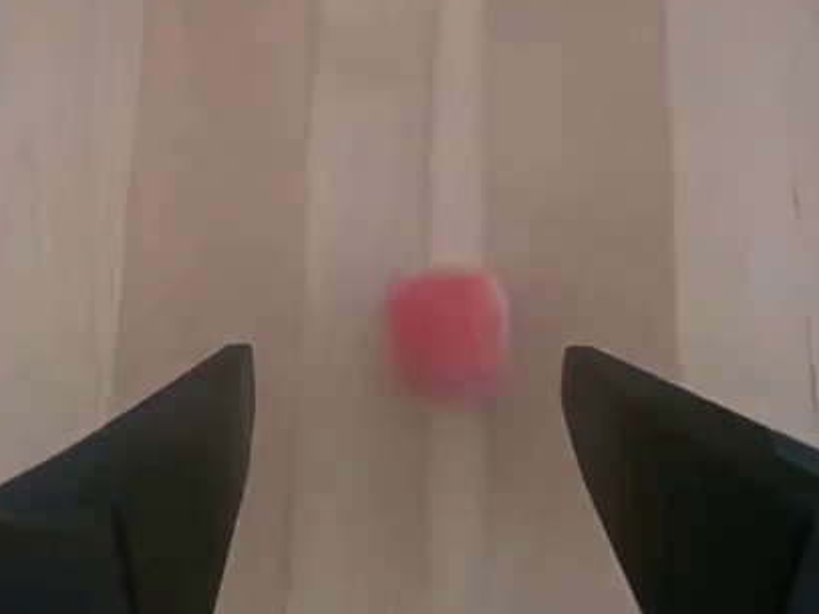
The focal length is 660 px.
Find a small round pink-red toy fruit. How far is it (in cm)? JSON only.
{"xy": [445, 307], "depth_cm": 15.8}
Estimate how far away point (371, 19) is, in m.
0.188
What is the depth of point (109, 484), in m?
0.061
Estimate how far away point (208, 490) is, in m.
0.088
